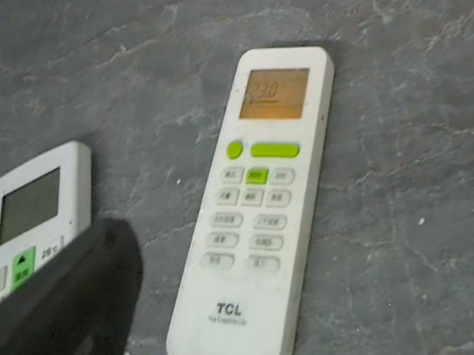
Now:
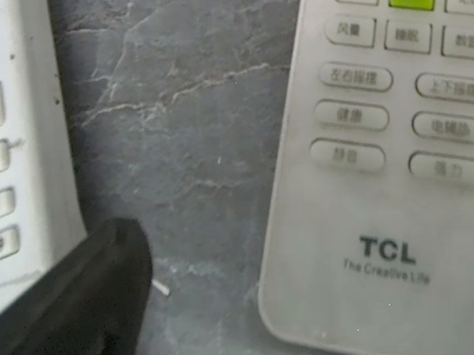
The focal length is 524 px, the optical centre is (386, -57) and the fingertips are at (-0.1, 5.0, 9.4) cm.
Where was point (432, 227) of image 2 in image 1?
[250, 294]
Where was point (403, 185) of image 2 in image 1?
[240, 274]
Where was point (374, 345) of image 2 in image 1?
out of view
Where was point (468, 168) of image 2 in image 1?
[269, 262]
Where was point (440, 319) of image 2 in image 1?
[248, 343]
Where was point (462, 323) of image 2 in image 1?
[258, 343]
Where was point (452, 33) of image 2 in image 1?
[271, 194]
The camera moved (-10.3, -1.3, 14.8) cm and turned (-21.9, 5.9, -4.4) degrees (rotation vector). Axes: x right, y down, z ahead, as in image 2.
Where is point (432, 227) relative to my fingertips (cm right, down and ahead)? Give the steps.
Same point in image 1: (250, 294)
Lens distortion: small
Corrected for the turn = (250, 294) rotated by (21.9, -5.9, 4.4) degrees = (199, 48)
Disparity in x = 199 - 432 = -233 px
Pixels from centre = 199 - 386 = -187 px
Depth = (focal length * move right - pixels from centre * move ahead) / disparity = (524 * (-10.3) - (-187) * 14.8) / (-233) = (-5397.2 - (-2767.6)) / (-233) = -2629.6 / (-233) = 11.3 cm
Right of the camera: about 1.0 cm
Down from the camera: about 5.8 cm
From the fingertips = (right, down, depth) - fingertips = (1.0, 5.8, 11.3) - (-0.1, 5.0, 9.4) = (1.1, 0.8, 1.9) cm
Between the fingers? maybe
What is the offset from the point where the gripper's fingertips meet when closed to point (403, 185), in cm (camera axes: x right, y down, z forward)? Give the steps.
Same point in image 1: (240, 274)
Lens distortion: small
Corrected for the turn = (240, 274) rotated by (21.9, -5.9, 4.4) degrees = (189, 33)
Disparity in x = 189 - 403 = -214 px
Pixels from centre = 189 - 386 = -197 px
Depth = (focal length * move right - pixels from centre * move ahead) / disparity = (524 * (-10.3) - (-197) * 14.8) / (-214) = (-5397.2 - (-2915.6)) / (-214) = -2481.6 / (-214) = 11.6 cm
Right of the camera: about 0.4 cm
Down from the camera: about 5.0 cm
From the fingertips = (right, down, depth) - fingertips = (0.4, 5.0, 11.6) - (-0.1, 5.0, 9.4) = (0.5, 0.0, 2.2) cm
Between the fingers? no
